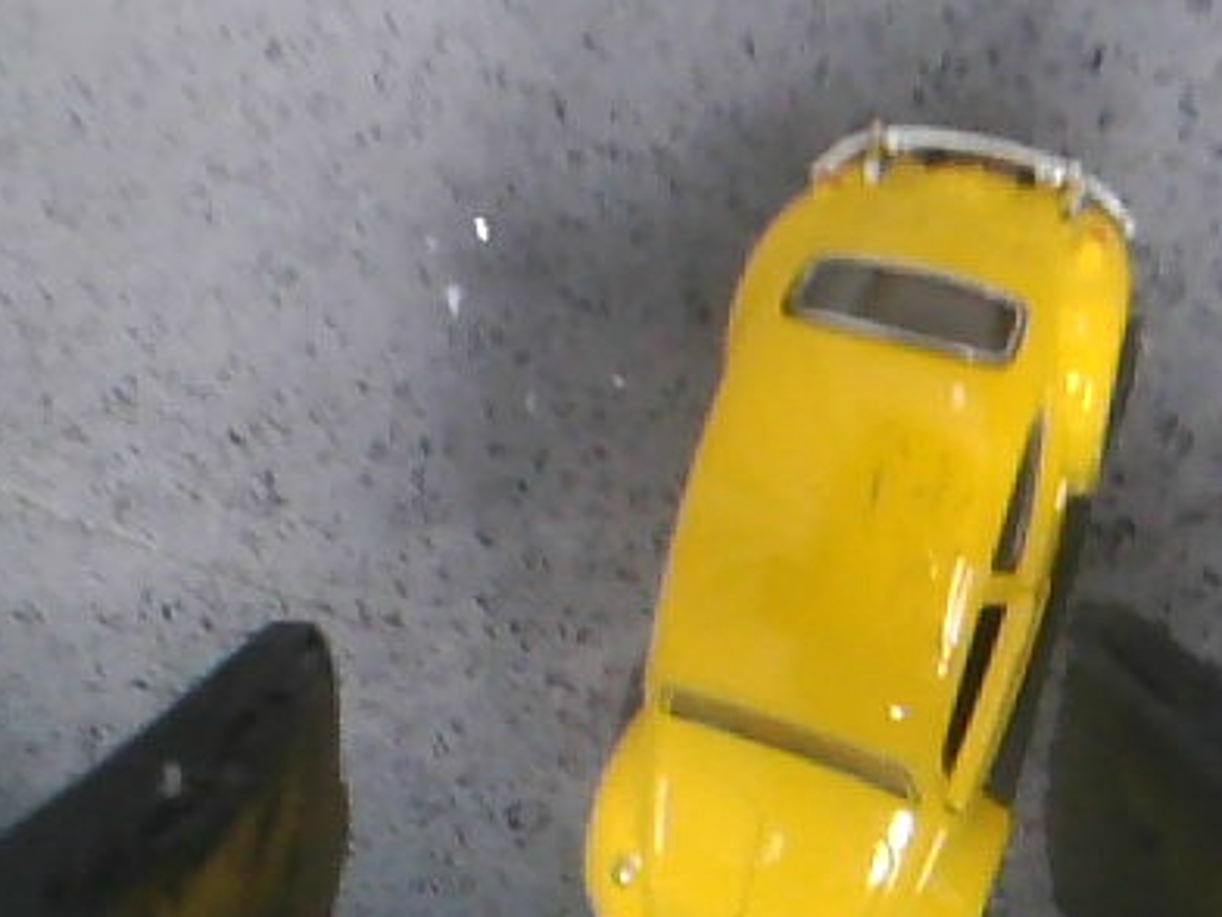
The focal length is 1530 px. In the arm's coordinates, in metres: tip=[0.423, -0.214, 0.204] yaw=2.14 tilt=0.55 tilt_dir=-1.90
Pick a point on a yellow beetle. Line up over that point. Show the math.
Yellow beetle: at (799, 821)
Going straight down, the gripper lands at: (833, 708)
Gap right in the image: about -0.006 m
Gap up in the image: about -0.014 m
Image right, in the arm's axes = (cos(yaw), sin(yaw)) = (cos(2.14), sin(2.14)) = (-0.539, 0.842)
Image up, in the arm's axes = (-sin(yaw), cos(yaw)) = (-0.842, -0.539)
Move = gap right * image right + gap up * image up = -0.006 * (-0.539, 0.842) + (-0.014) * (-0.842, -0.539) = (0.015, 0.002) m
Target = tip + move = (0.423, -0.214) + (0.015, 0.002) = (0.438, -0.212) m
Length of the move = sqrt(0.015^2 + 0.002^2) = 0.015 m
Lined up to begin with (within 0.02 m)? 0.015 < 0.02, so yes
